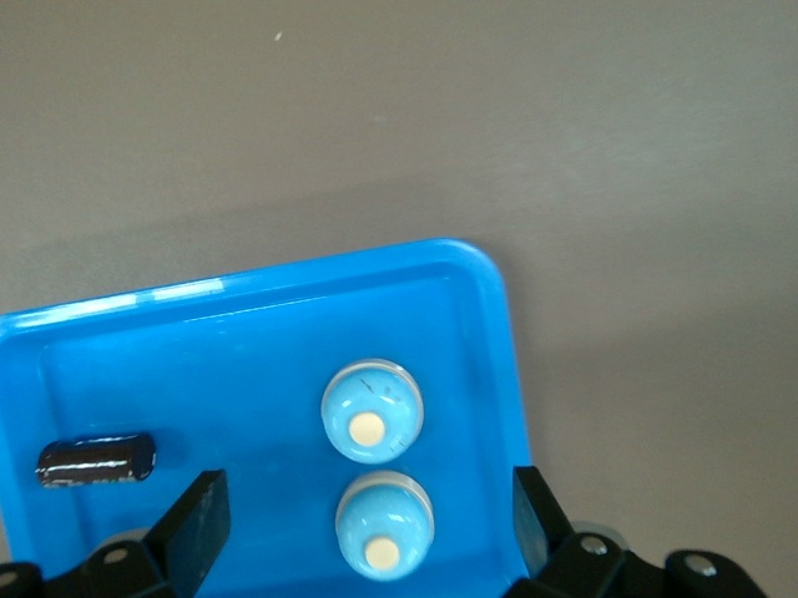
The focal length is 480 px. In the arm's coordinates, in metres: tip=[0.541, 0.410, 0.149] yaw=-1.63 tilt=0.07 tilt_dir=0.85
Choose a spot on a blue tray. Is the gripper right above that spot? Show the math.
Blue tray: pixel (217, 366)
Where the gripper would land: (393, 386)
Gap right in the picture ≈ -0.119 m
Gap up in the picture ≈ 0.006 m
Picture right, in the arm's axes = (cos(yaw), sin(yaw)) = (cos(-1.63), sin(-1.63)) = (-0.059, -0.998)
Picture up, in the arm's axes = (-sin(yaw), cos(yaw)) = (0.998, -0.059)
Move = gap right × picture right + gap up × picture up = -0.119 × (-0.059, -0.998) + 0.006 × (0.998, -0.059) = (0.013, 0.118) m
Target = tip + move = (0.541, 0.410) + (0.013, 0.118) = (0.554, 0.528) m
Length of the move = √(0.013² + 0.118²) = 0.119 m
Lined up (within 0.02 m)? 0.119 ≥ 0.02, so no
